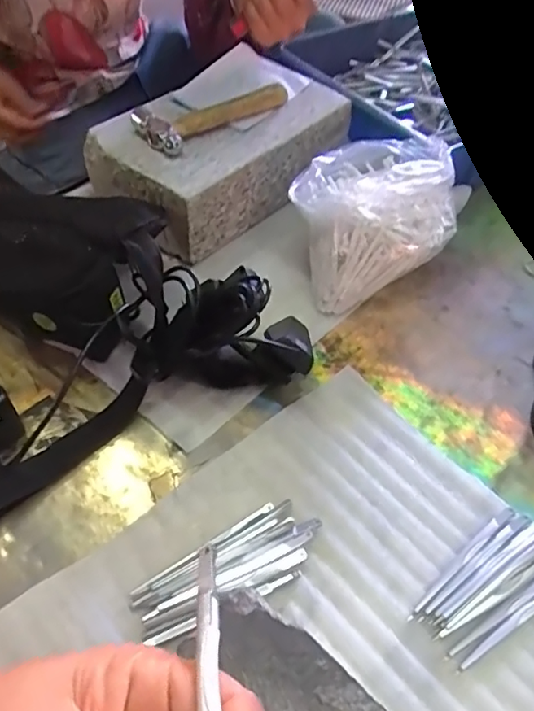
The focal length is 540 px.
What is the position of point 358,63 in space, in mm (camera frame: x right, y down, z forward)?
(124, -398, 734)

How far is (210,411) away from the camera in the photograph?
1.336 ft

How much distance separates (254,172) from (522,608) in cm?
40.4

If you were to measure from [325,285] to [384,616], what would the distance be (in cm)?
26.5

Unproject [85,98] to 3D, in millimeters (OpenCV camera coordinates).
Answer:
(-248, -350, 735)

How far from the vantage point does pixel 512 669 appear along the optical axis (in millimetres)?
316

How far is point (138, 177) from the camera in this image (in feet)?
1.520

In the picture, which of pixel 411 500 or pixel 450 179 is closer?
pixel 411 500

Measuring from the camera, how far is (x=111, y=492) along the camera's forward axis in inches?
14.46

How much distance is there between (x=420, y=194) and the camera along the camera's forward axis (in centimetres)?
46.5

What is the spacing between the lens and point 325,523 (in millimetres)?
358

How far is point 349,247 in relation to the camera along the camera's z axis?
1.506 ft

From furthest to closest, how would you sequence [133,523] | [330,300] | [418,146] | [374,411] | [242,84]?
[242,84] > [418,146] > [330,300] > [374,411] > [133,523]

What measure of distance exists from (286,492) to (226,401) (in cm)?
8.6

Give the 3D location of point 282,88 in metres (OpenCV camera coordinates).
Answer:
(0.016, -0.272, 0.549)

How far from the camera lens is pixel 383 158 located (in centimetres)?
52.2

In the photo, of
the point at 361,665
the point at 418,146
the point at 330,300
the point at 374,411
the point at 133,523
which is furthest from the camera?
the point at 418,146

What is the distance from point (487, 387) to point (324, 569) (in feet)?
0.685

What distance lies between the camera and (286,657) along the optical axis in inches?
10.37

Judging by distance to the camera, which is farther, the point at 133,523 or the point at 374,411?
the point at 374,411

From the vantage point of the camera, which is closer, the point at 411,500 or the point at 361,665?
the point at 361,665

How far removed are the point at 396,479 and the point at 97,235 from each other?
27.8 centimetres

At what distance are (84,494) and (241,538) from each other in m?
0.112
